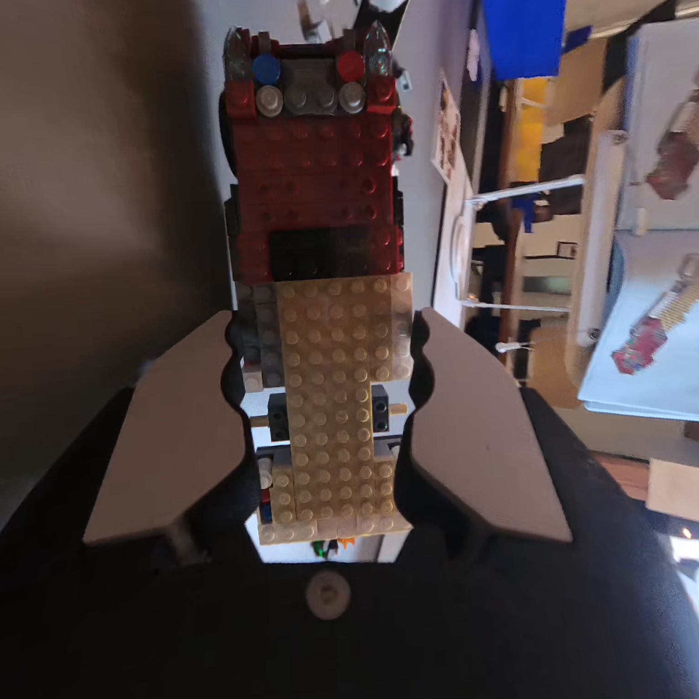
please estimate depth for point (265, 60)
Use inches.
3.8in

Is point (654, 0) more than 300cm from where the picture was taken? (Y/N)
Y

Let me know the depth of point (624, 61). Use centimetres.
154.6cm

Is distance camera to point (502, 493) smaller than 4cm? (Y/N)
N

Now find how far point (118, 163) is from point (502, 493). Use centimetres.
12.5cm

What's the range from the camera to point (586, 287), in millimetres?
391mm

